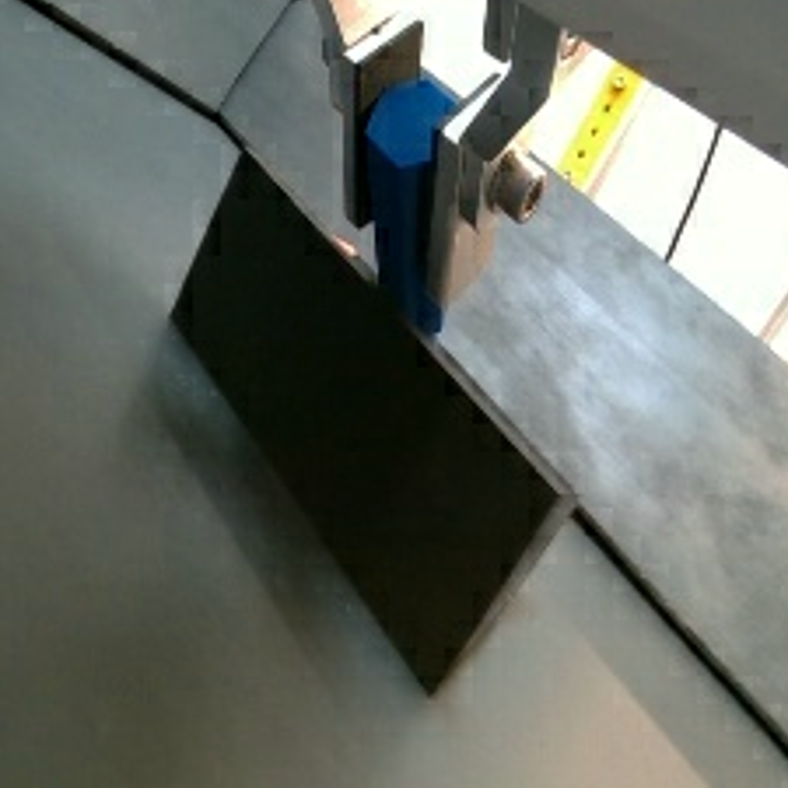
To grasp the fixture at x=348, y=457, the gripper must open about 50 mm.
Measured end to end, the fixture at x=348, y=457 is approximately 119 mm.
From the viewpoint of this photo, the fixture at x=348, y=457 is 145 mm away.
